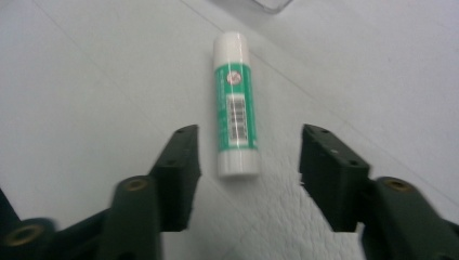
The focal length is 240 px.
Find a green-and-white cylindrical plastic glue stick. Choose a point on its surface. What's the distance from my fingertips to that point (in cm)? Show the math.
Where the fingertips would meet: pixel (247, 143), depth ≈ 11.2 cm
Green-and-white cylindrical plastic glue stick: pixel (238, 148), depth ≈ 14.2 cm
Ahead = object depth − fingertip depth = 14.2 − 11.2 = 3.0 cm
Right of the fingertips ≈ -0.3 cm
Down from the fingertips ≈ 0.5 cm
Total distance = √(ahead² + right² + down²) = √(3.0² + (-0.3)² + 0.5²) = 3.1 cm
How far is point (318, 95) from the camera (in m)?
0.169
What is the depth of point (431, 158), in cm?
14.9
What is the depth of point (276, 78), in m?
0.176
